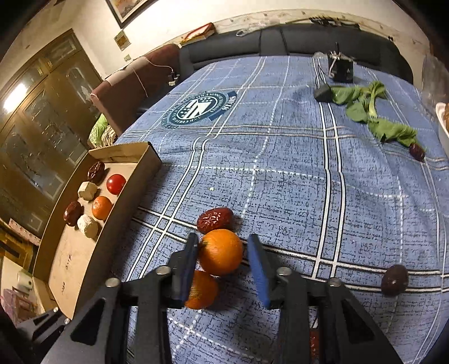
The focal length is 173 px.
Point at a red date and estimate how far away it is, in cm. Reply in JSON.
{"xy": [214, 219], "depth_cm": 13.8}
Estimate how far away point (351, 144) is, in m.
0.146
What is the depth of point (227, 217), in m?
0.138
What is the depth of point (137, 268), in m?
0.149
